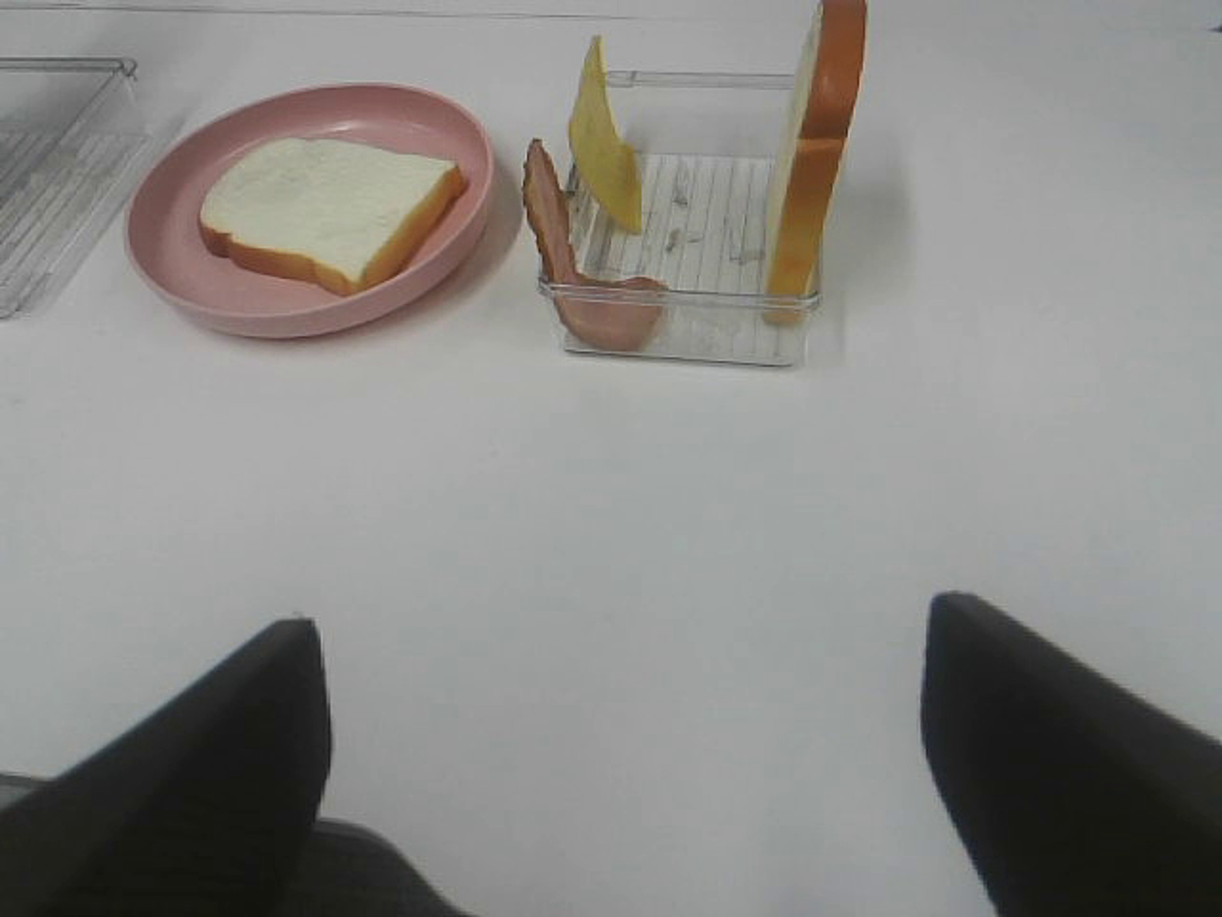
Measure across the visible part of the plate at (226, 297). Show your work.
Actual span ≈ 20.0 cm
Opposite edges: (130, 257), (493, 166)
Span in the image = √((493 - 130)² + (257 - 166)²) = 374 px
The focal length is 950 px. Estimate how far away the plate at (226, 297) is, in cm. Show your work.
Depth = focal length × actual span / span in the image = 950 × 20.0 / 374 = 50.8 cm
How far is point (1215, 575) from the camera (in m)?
0.387
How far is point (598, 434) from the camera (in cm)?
45.3
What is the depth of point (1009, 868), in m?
0.100
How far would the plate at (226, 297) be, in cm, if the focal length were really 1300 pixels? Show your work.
Depth = focal length × actual span / span in the image = 1300 × 20.0 / 374 = 69.5 cm
